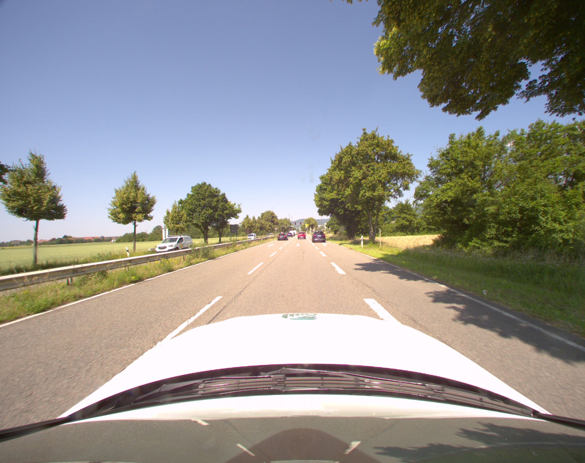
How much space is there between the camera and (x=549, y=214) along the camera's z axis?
1248 cm

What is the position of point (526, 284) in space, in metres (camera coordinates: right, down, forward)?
(5.64, 1.31, 5.37)

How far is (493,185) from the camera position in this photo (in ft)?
52.3

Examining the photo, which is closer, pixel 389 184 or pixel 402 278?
pixel 402 278

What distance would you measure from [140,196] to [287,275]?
28.0 metres

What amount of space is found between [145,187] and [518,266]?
36.1m

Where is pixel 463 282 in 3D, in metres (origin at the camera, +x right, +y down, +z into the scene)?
(4.57, 1.40, 5.99)

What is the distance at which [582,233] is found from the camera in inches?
432

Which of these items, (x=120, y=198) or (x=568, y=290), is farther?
(x=120, y=198)

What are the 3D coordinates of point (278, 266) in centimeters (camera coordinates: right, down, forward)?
(-81, 161, 974)

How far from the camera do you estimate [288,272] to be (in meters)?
8.37

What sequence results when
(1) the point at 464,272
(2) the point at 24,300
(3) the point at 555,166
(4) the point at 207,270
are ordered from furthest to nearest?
(3) the point at 555,166
(4) the point at 207,270
(1) the point at 464,272
(2) the point at 24,300

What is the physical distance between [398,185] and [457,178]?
4.66 metres

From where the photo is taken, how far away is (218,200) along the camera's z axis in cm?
4836

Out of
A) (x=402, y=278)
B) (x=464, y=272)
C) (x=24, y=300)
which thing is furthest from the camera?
(x=464, y=272)

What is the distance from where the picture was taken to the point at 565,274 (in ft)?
17.8

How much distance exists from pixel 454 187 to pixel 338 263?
13.5 metres

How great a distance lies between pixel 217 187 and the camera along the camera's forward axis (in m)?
50.3

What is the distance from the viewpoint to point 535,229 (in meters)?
13.4

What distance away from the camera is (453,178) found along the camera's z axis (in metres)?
21.1

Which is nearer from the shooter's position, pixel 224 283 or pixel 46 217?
pixel 224 283

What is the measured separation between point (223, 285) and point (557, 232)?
17.2 m

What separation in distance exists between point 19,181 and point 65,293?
20.3 metres
